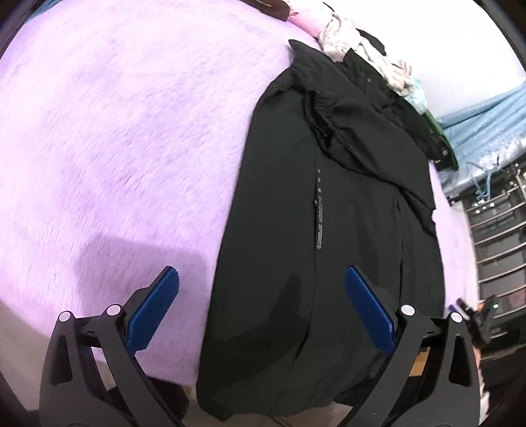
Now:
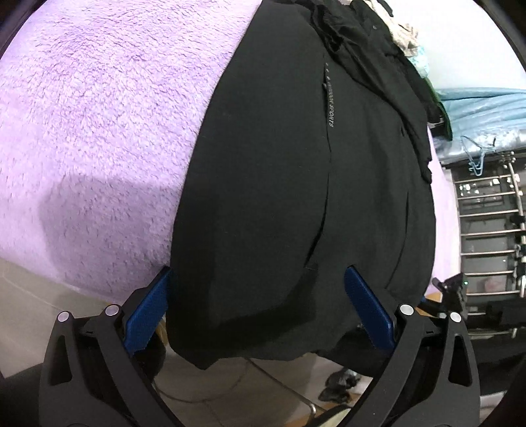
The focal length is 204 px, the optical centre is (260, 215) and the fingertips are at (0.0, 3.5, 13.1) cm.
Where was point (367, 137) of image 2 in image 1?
[356, 241]
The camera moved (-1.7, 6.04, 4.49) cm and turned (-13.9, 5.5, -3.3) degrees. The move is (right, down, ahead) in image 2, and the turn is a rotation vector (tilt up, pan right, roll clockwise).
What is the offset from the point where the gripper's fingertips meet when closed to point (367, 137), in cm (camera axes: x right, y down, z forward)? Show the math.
Same point in image 1: (356, 241)
Lens distortion: too large to triangulate
Estimated depth ≈ 16.9 cm
Right of the camera ≈ 10.5 cm
Down from the camera ≈ -7.7 cm
From the fingertips = (right, down, depth) − fingertips = (10.5, -7.7, 16.9) − (0.0, 3.5, 13.1) = (10.5, -11.2, 3.8) cm
Is that point where the fingertips would close? no
